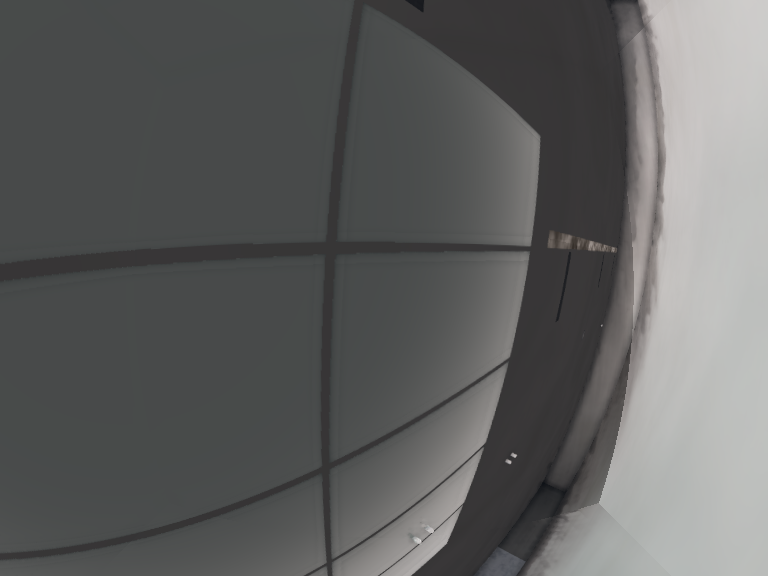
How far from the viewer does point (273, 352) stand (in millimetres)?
99

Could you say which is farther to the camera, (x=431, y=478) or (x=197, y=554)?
(x=431, y=478)

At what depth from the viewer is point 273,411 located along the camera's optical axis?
10.4 centimetres

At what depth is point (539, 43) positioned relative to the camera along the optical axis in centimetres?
20.2

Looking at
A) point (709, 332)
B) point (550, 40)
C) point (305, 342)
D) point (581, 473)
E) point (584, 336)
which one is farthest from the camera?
point (581, 473)

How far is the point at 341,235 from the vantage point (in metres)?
0.109

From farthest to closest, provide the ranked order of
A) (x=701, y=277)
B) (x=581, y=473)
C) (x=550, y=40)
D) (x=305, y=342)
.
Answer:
1. (x=581, y=473)
2. (x=550, y=40)
3. (x=701, y=277)
4. (x=305, y=342)

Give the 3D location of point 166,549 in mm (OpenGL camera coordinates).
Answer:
(-87, -105, -75)

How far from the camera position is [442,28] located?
118 mm

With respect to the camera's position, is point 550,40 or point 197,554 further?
point 550,40

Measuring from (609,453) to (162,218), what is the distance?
708 millimetres

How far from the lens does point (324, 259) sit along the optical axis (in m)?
0.106

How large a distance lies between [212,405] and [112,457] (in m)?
0.040

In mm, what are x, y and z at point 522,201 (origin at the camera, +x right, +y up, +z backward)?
(103, 64, -215)

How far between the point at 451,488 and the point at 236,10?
14.01 inches

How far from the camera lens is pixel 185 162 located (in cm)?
6.7

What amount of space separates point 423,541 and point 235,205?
35.3 centimetres

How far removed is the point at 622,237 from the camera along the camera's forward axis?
3.696 feet

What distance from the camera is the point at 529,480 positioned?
2.582 ft

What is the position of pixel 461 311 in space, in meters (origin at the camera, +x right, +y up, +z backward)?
(0.045, -0.014, -0.181)

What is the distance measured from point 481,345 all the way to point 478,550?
2.590 ft

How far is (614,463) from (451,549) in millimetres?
285

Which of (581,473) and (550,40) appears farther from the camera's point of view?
(581,473)
